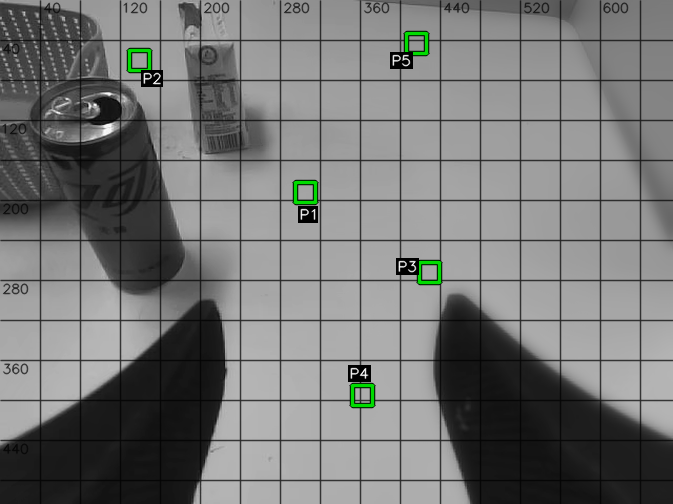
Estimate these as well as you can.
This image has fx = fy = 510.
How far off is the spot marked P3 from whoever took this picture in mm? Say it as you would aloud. Three hundred ninety millimetres
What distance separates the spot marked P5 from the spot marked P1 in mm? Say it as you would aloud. Two hundred fifty-nine millimetres
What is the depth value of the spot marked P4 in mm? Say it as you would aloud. Three hundred twenty-nine millimetres
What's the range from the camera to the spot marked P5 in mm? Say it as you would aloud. Five hundred eighty-two millimetres
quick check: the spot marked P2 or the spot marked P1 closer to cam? The spot marked P1
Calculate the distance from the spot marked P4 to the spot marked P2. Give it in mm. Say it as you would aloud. Four hundred fifteen millimetres
